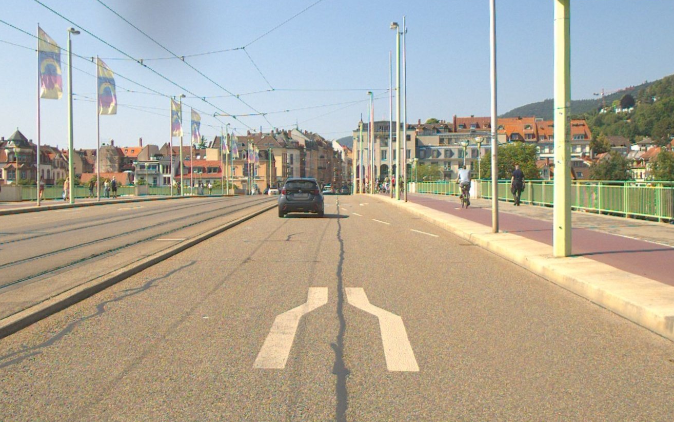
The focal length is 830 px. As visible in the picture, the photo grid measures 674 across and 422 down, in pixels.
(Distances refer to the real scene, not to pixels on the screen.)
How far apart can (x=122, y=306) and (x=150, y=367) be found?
10.4ft

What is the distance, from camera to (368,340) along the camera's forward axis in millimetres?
8001

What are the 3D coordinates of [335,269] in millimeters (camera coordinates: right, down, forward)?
(-24, 937, 14114)

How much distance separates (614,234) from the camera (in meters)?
18.3

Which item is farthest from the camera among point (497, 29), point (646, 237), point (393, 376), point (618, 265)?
point (497, 29)

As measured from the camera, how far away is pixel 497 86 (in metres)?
20.4

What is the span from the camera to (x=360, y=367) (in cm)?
681

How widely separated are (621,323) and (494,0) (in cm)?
1293

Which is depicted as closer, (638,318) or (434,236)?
(638,318)

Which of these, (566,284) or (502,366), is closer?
(502,366)

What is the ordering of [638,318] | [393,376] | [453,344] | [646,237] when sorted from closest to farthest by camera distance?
[393,376] → [453,344] → [638,318] → [646,237]

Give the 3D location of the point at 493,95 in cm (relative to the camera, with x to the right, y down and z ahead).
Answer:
(379, -267, 2019)

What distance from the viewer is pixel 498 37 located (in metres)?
20.5

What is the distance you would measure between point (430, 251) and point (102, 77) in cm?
4606

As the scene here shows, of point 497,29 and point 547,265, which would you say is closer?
point 547,265

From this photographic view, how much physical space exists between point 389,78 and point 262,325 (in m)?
50.9

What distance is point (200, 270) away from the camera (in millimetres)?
13599

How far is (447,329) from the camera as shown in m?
8.55

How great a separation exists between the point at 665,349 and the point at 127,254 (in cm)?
1034

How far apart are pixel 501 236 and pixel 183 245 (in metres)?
6.94

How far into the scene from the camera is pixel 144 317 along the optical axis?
9.16m

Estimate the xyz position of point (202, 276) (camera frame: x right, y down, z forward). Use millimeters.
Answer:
(-2085, 971, 12786)

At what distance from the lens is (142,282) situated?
39.7 feet
